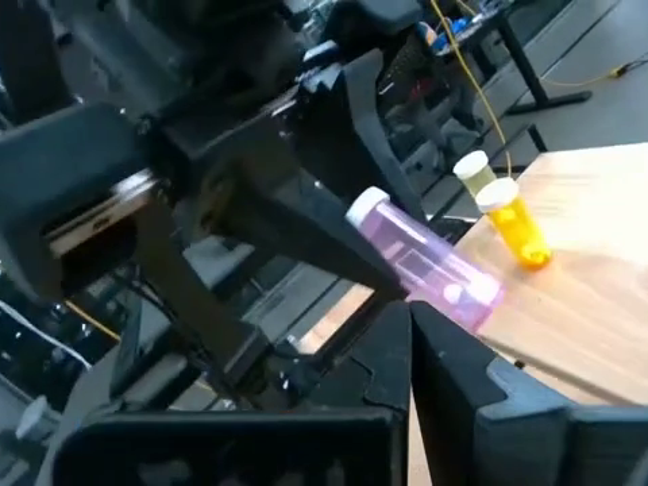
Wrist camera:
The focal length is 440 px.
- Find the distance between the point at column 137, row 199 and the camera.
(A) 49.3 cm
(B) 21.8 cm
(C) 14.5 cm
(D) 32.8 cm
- (C) 14.5 cm
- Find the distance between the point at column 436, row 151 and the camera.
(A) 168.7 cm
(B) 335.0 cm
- (B) 335.0 cm
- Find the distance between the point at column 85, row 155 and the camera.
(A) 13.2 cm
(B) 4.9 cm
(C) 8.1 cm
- (A) 13.2 cm
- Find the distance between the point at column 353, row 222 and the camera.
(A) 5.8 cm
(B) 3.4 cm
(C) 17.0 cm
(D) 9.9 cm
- (C) 17.0 cm
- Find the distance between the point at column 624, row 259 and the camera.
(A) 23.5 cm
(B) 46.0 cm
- (A) 23.5 cm
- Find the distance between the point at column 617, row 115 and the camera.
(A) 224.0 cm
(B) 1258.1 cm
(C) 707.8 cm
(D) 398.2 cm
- (A) 224.0 cm
